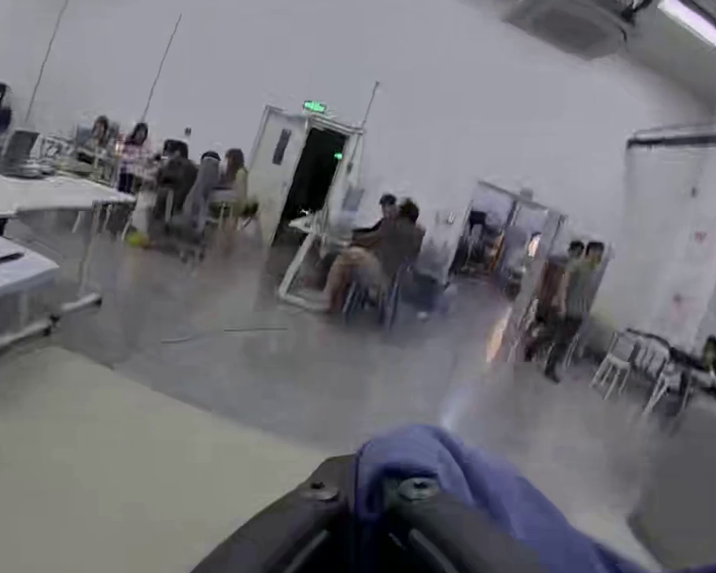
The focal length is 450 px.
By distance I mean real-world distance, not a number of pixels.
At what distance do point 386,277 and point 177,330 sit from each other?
191.6 centimetres

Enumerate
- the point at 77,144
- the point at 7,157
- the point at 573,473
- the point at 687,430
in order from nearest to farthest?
the point at 687,430 < the point at 7,157 < the point at 573,473 < the point at 77,144

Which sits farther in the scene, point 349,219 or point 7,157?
point 349,219

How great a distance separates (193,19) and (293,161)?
2.951 meters

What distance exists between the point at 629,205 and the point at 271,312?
6.609 metres

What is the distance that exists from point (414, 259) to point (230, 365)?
2115 millimetres

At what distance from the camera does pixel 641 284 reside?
7298 millimetres

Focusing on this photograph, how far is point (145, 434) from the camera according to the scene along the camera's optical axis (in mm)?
1009

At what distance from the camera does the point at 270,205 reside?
22.393 feet

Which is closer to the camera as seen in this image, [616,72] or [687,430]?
[687,430]

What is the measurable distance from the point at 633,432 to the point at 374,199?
4.740 m

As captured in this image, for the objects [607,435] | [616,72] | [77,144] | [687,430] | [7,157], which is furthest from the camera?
[616,72]

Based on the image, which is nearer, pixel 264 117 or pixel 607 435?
pixel 607 435

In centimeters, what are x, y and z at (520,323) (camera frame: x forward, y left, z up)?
(739.3, -279.5, -64.9)

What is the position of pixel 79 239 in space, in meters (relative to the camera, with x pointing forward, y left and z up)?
(3.727, 2.645, 0.416)

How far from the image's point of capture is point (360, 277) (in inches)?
159.14

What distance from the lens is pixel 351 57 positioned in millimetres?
6352

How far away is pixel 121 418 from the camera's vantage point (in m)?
1.026

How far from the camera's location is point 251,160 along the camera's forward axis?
6652 mm

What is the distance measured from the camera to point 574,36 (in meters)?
3.400

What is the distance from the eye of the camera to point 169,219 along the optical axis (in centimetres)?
420.8

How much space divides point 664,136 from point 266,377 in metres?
6.910

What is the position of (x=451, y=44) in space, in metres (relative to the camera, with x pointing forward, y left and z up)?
(6.342, -1.483, 3.837)
